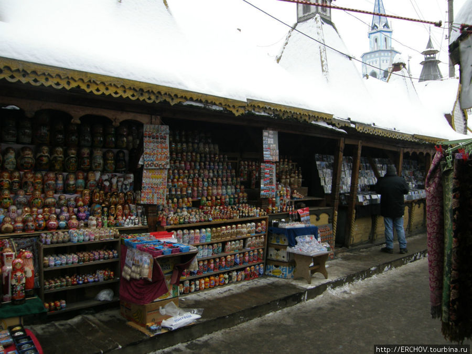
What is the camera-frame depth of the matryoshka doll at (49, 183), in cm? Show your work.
Edges: (52, 171), (52, 192)
Physical size across the view ~ 28.6 cm
Size in the image = 192 - 171 = 21 px
Focal length ~ 360 px
Distance = focal length * physical size / size in the image = 360 * 28.6 / 21 = 490.3 cm
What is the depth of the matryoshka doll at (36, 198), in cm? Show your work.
Edges: (37, 190), (37, 209)
Physical size across the view ~ 24.4 cm
Size in the image = 209 - 190 = 19 px
Distance = focal length * physical size / size in the image = 360 * 24.4 / 19 = 462.3 cm
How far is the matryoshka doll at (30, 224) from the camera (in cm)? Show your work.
Edges: (29, 214), (29, 232)
Physical size across the view ~ 22.0 cm
Size in the image = 232 - 214 = 18 px
Distance = focal length * physical size / size in the image = 360 * 22.0 / 18 = 440.0 cm
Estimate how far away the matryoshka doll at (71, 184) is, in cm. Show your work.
Edges: (70, 173), (70, 193)
Physical size across the view ~ 28.7 cm
Size in the image = 193 - 173 = 20 px
Distance = focal length * physical size / size in the image = 360 * 28.7 / 20 = 516.6 cm
